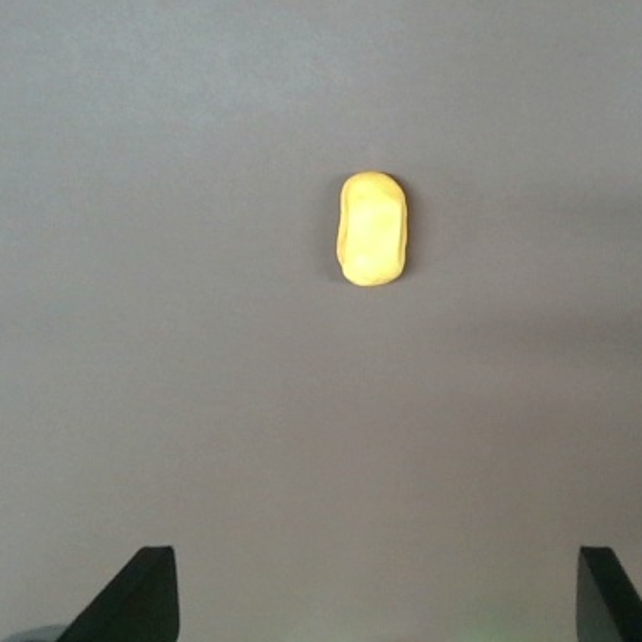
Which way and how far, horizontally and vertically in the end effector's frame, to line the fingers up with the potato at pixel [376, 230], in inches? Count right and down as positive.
(-1.0, -4.4)
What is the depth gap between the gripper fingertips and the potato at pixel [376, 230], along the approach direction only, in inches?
15.2
